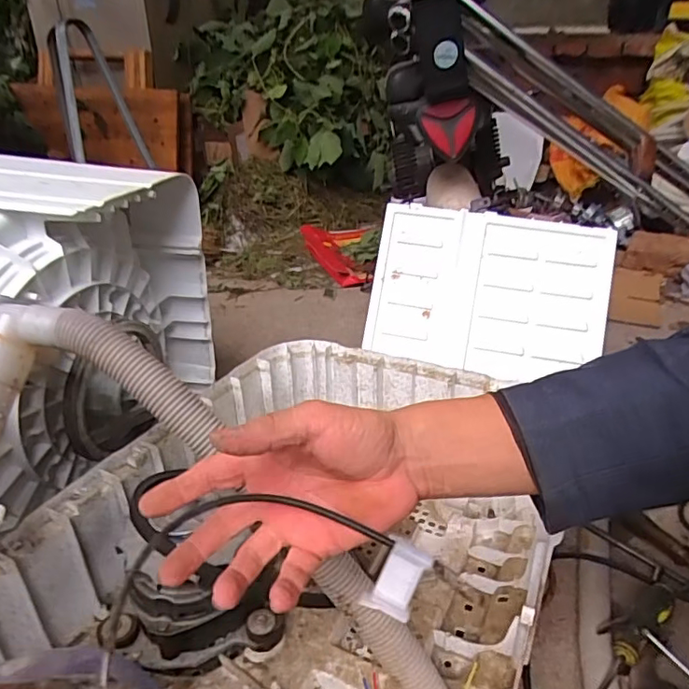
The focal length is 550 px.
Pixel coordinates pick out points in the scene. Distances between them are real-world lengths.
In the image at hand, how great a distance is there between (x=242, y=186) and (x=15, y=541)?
1329 millimetres

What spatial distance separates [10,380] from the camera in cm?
42.5

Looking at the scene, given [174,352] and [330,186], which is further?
[330,186]

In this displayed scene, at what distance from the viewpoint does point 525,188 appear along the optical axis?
184.5 centimetres

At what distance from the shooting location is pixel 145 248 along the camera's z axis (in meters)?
0.772

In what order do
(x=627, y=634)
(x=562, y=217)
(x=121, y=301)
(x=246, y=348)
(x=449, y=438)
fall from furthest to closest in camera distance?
(x=562, y=217) > (x=246, y=348) > (x=121, y=301) > (x=627, y=634) > (x=449, y=438)

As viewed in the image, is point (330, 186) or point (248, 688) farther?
point (330, 186)

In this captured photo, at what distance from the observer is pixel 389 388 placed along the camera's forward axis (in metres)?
0.766

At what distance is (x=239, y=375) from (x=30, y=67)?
60.89 inches

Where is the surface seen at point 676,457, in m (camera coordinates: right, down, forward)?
(0.198, 0.068, 0.330)

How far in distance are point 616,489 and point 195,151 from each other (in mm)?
1573

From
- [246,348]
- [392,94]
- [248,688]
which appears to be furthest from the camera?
[246,348]

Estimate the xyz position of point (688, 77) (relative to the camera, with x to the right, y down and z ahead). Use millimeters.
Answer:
(1094, -847, 1761)

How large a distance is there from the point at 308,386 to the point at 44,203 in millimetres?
414

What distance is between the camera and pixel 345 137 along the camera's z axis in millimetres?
1662

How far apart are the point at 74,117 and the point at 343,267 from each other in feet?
2.454

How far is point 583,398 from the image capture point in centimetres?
34.7

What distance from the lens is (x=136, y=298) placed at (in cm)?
71.1

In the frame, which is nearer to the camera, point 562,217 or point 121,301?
point 121,301

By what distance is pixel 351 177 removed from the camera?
5.628 ft

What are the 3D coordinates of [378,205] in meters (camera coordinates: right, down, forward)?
(0.112, -0.454, 1.814)

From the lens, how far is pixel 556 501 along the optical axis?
346 mm

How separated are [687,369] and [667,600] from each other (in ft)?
1.202
